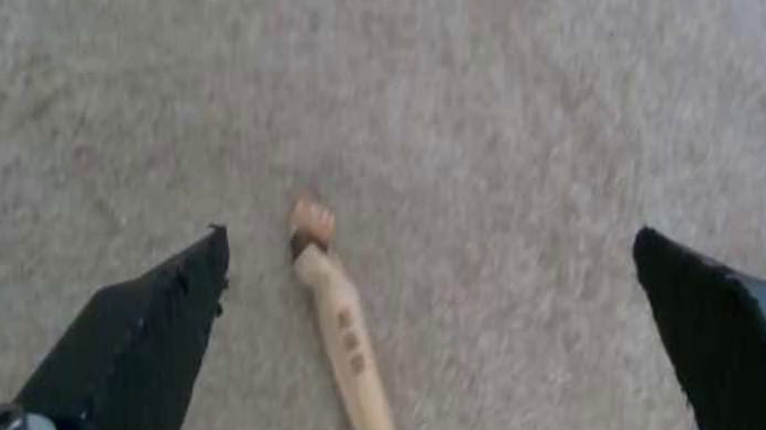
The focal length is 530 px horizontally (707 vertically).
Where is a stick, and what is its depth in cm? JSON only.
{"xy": [360, 388], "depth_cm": 21.7}
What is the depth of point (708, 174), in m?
0.37
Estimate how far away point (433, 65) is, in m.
0.28
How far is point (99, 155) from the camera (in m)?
0.20
